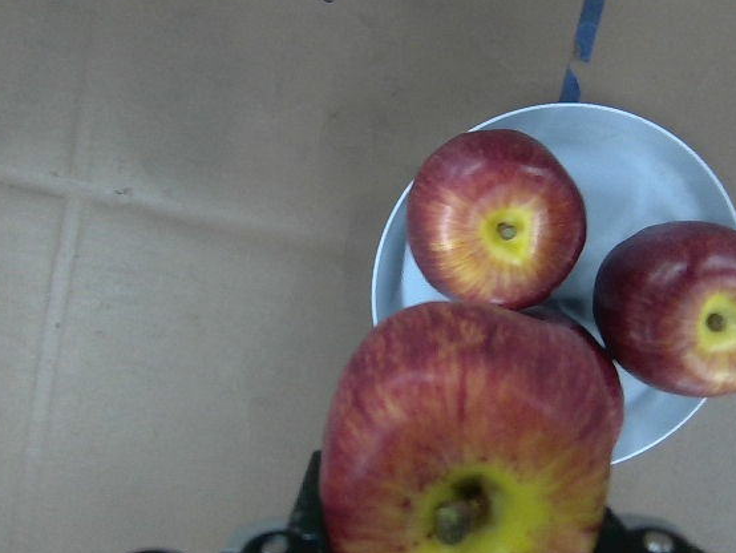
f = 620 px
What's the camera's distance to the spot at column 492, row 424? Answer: Approx. 10.9 centimeters.
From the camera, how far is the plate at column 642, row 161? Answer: Approx. 29.3 centimeters.
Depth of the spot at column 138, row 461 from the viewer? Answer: Approx. 33.9 centimeters.
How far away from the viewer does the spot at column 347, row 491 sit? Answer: Approx. 11.3 centimeters.
